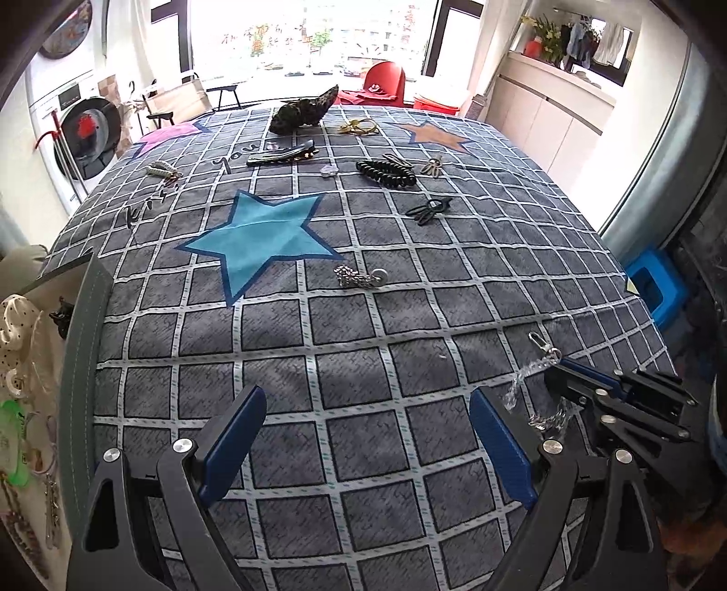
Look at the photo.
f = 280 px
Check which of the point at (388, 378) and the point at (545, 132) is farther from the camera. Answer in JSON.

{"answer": "point at (545, 132)"}

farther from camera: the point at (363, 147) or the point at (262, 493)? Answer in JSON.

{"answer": "point at (363, 147)"}

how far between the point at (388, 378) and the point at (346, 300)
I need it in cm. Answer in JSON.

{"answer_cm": 5.8}

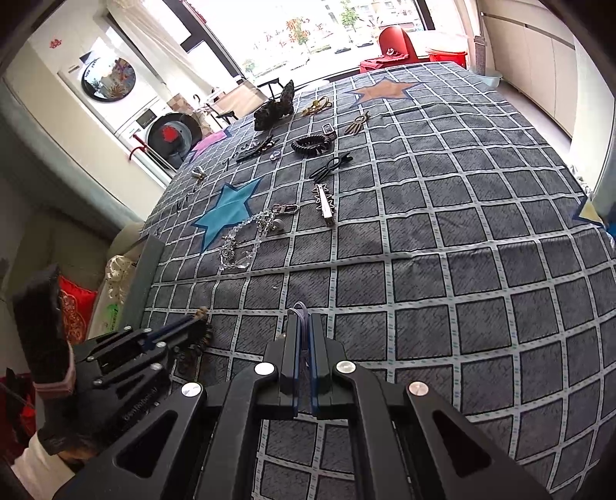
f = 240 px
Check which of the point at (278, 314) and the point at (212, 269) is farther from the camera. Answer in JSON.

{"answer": "point at (212, 269)"}

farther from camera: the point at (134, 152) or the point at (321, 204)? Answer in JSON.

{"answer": "point at (134, 152)"}

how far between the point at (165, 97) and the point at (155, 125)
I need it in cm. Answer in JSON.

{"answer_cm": 44.2}

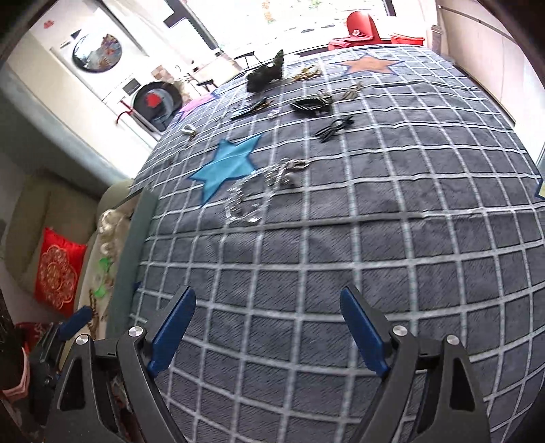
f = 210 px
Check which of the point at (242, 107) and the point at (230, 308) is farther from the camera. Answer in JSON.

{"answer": "point at (242, 107)"}

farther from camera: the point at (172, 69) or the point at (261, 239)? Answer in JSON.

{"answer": "point at (172, 69)"}

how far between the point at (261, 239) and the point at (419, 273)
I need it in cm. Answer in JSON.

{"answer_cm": 13.8}

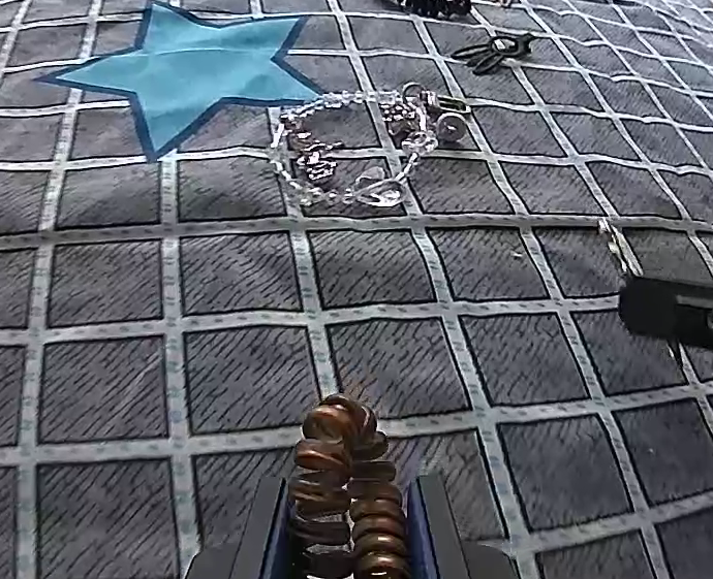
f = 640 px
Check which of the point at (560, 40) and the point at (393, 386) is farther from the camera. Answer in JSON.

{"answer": "point at (560, 40)"}

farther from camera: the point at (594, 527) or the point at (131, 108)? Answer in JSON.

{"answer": "point at (131, 108)"}

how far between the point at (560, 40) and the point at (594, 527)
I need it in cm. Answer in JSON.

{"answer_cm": 28.9}

